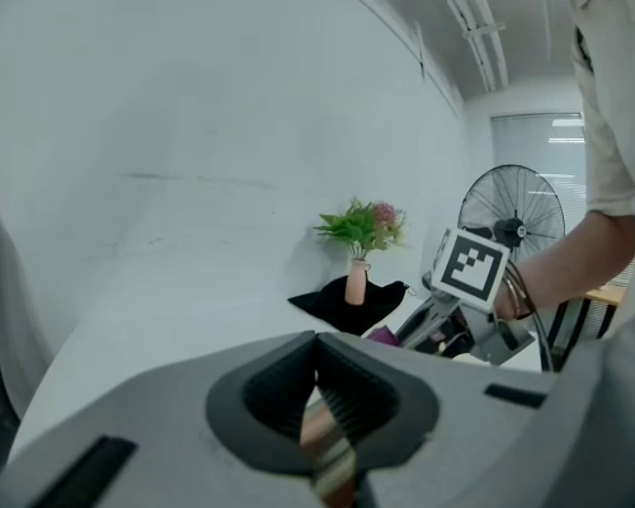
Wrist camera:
In this image, the depth of the spot at pixel (x=222, y=123) is roughly 14.1 in.
The image puts the spot at pixel (x=183, y=156) at a depth of 12.9 in.
From the camera, the spot at pixel (x=267, y=277) is more distant than the spot at pixel (x=291, y=367) by 16.5 in.
The spot at pixel (x=150, y=212) lies at roughly 12.3 in from the camera.
From the lens, the spot at pixel (x=347, y=225) is about 18.6 in away.
